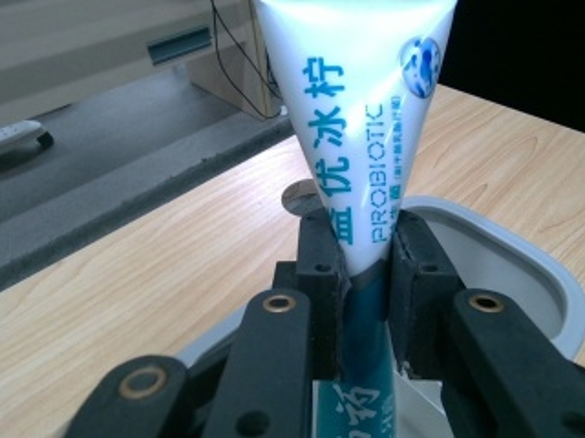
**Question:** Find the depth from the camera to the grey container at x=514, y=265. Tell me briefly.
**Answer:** The camera is 13.5 cm from the grey container at x=514, y=265.

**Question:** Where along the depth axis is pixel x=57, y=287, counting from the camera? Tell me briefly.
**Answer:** Estimated at 28.4 cm.

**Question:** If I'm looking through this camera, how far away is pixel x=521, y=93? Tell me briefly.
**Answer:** Its depth is about 89.2 cm.

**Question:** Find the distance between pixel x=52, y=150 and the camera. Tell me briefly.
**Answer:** Its depth is about 151.9 cm.

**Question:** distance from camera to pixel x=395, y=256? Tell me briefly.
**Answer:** Depth: 8.8 cm.

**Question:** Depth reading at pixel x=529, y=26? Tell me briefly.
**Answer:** Its depth is about 80.8 cm.

